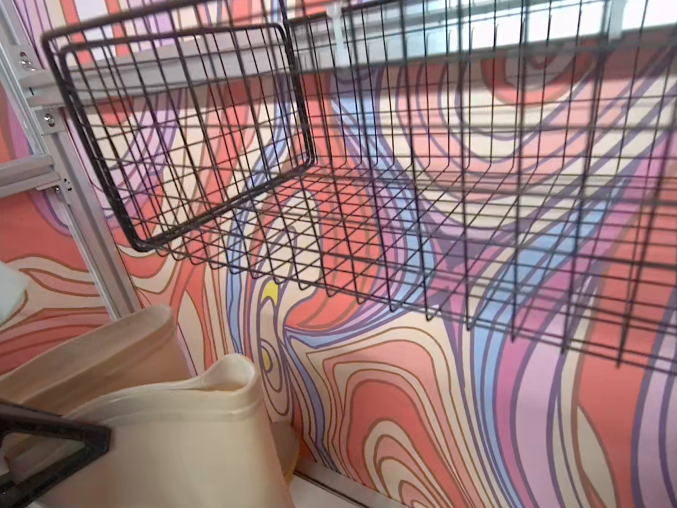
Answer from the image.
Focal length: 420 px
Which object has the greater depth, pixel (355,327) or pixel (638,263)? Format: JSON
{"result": "pixel (355,327)"}
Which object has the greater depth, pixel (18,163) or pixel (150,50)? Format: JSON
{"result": "pixel (18,163)"}
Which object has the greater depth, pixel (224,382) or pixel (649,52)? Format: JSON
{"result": "pixel (224,382)"}
